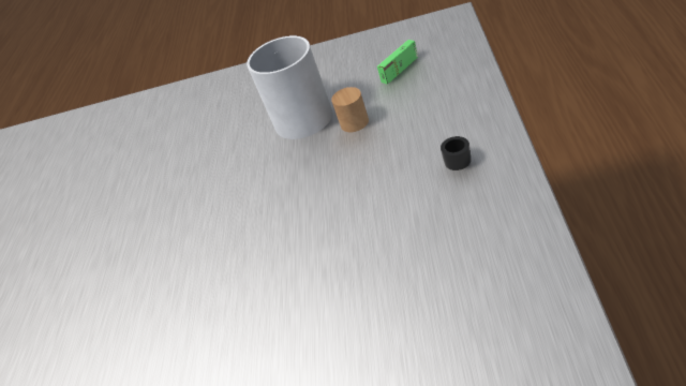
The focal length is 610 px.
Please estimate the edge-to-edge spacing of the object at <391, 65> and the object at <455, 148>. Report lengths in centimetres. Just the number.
18

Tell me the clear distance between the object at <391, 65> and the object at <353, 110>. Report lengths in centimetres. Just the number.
6

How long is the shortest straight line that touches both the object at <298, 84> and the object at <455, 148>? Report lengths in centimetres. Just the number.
18

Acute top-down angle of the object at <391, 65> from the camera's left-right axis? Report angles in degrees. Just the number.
47

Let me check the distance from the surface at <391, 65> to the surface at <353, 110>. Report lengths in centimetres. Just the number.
11

